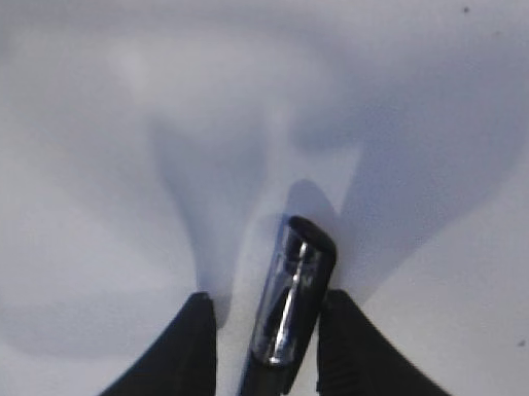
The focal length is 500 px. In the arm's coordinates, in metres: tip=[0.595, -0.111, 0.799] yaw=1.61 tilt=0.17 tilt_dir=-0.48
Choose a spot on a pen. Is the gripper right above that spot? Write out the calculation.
Pen: pixel (306, 253)
Spot straight below the gripper: (263, 306)
Offset right in the image ~ 0.010 m
Offset up in the image ~ 0.020 m
Image right, in the arm's axes = (cos(yaw), sin(yaw)) = (cos(1.61), sin(1.61)) = (-0.039, 0.999)
Image up, in the arm's axes = (-sin(yaw), cos(yaw)) = (-0.999, -0.039)
Move = offset right * image right + offset up * image up = 0.010 * (-0.039, 0.999) + 0.020 * (-0.999, -0.039) = (-0.020, 0.009) m
Target = tip + move = (0.595, -0.111) + (-0.020, 0.009) = (0.575, -0.102) m
Length of the move = sqrt((-0.020)**2 + 0.009**2) = 0.022 m
Lined up (within 0.02 m)? 0.022 >= 0.02, so no
